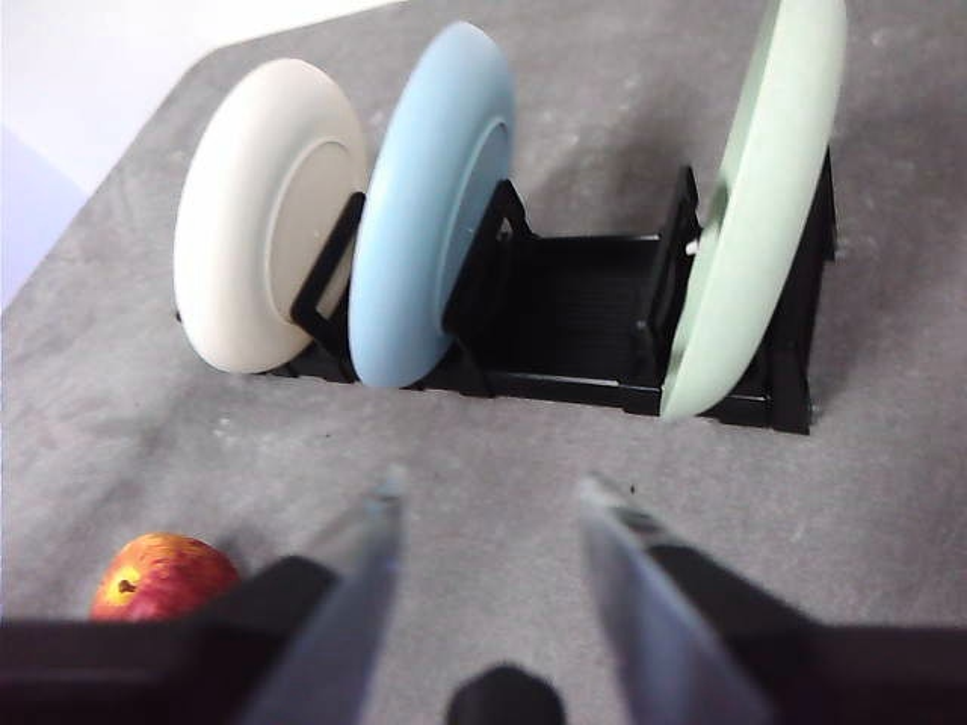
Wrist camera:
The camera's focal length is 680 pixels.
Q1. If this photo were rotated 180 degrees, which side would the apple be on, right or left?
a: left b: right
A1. b

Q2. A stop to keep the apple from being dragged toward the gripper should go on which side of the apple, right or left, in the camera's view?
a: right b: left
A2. a

